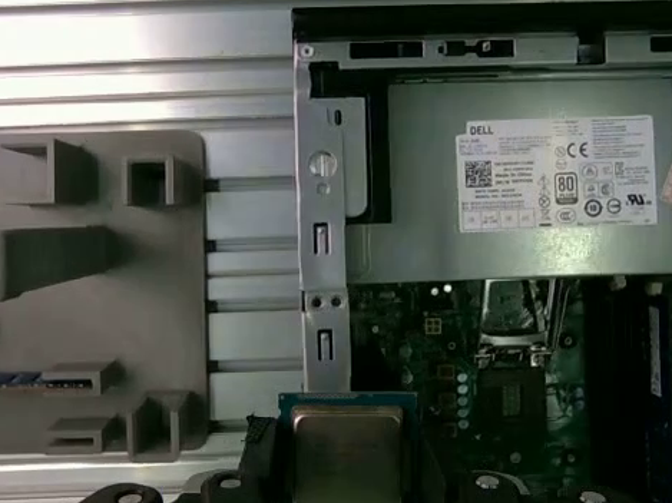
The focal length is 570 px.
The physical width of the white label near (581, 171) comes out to 4.1 cm.
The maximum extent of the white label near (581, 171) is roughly 7.6 cm.
